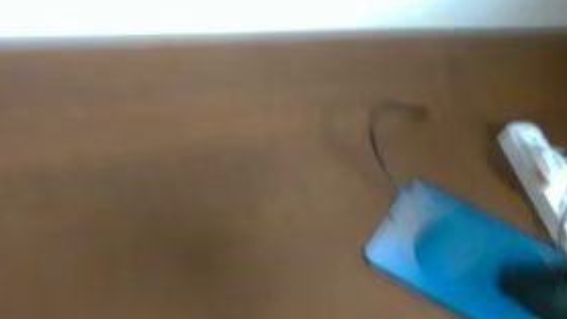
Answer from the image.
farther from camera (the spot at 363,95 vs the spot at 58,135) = spot at 363,95
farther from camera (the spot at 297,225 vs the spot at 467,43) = spot at 467,43
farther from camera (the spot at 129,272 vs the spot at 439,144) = spot at 439,144
